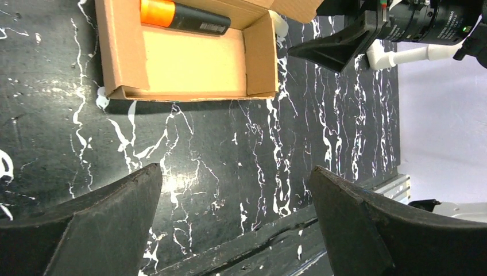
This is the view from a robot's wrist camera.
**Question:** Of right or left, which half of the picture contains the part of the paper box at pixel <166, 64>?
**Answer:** Left

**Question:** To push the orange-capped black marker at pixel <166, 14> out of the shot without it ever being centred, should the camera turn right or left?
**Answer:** Right

